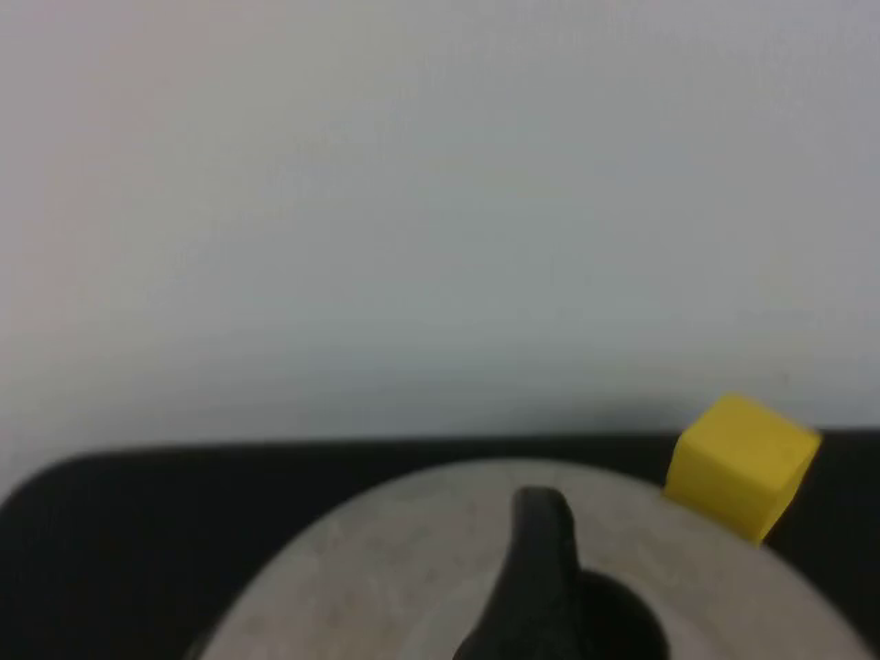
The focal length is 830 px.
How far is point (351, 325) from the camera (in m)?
0.33
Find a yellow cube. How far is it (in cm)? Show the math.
Pixel: (737, 468)
Opposite edges: (711, 516), (767, 409)
Apparent size = √((767 − 711)² + (516 − 409)²) = 121 px
Physical size ≈ 4.4 cm
Distance = focal length × physical size ÷ apparent size = 830 × 4.4 ÷ 121 = 30.2 cm
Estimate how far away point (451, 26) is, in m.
0.26
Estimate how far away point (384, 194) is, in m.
0.29
